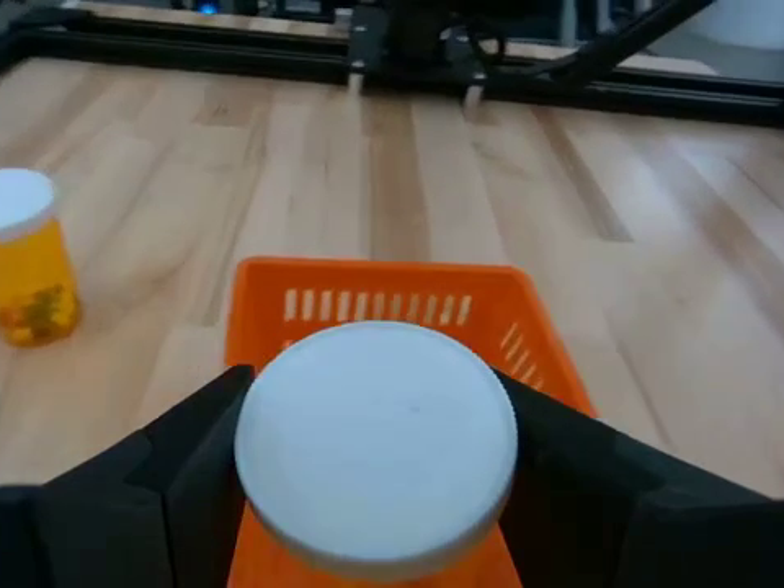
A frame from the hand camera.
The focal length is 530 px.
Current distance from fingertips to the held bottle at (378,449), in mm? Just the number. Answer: 29
